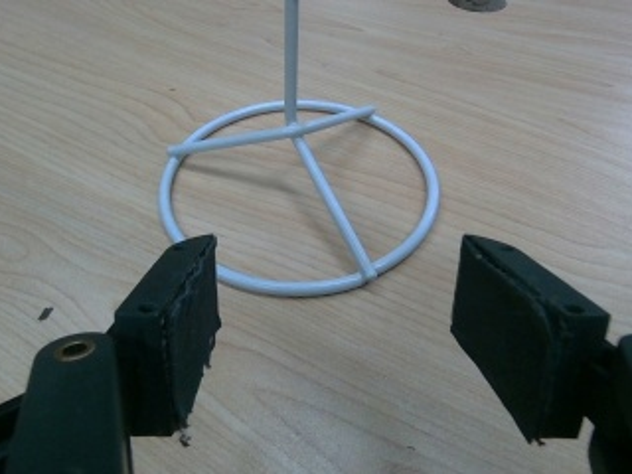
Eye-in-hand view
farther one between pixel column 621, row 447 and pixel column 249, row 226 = Pixel column 249, row 226
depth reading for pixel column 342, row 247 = 188mm
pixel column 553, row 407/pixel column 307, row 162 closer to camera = Pixel column 553, row 407
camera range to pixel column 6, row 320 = 161mm
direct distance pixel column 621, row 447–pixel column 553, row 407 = 10mm
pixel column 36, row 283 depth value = 173mm
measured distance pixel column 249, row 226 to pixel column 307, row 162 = 39mm
